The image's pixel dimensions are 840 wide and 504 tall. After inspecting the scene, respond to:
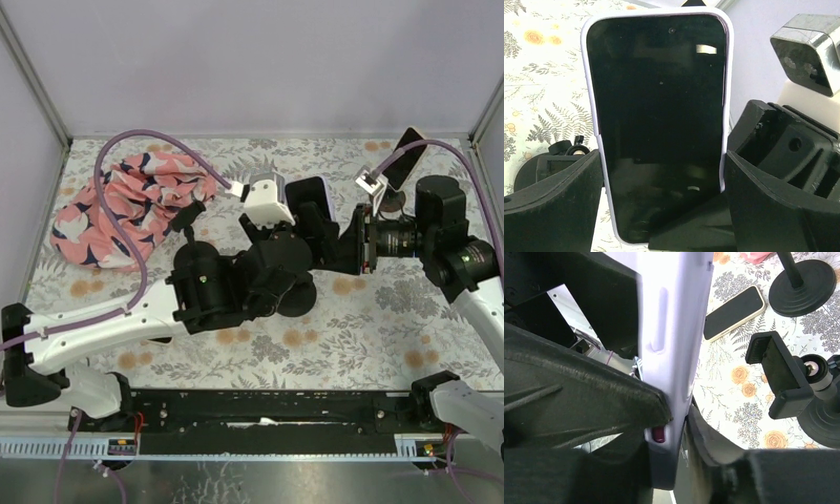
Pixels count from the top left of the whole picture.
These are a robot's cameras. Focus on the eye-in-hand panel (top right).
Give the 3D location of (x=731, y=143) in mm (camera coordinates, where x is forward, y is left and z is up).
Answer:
(175, -43, -13)

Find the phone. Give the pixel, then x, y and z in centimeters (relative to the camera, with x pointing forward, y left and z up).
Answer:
(660,118), at (13.2, 0.7, 0.4)

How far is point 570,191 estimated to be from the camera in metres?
0.09

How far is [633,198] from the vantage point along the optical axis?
152 mm

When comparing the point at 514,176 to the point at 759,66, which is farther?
the point at 759,66

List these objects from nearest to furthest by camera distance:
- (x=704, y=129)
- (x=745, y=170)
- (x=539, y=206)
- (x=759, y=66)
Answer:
(x=539, y=206) → (x=745, y=170) → (x=704, y=129) → (x=759, y=66)

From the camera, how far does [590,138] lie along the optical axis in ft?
1.55

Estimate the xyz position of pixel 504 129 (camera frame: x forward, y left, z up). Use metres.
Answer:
(0.397, 0.285, -0.005)

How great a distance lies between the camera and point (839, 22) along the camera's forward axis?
12.5cm

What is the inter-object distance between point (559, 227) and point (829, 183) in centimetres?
14.2

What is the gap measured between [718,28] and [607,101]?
0.222 ft

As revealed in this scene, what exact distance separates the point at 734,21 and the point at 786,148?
0.75 m

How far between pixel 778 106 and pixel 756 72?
607 mm

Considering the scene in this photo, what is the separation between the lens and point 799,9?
619 mm

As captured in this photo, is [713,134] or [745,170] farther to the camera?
[713,134]

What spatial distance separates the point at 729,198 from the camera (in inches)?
5.24

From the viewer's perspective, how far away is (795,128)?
0.454 ft

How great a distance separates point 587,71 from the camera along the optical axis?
123 mm
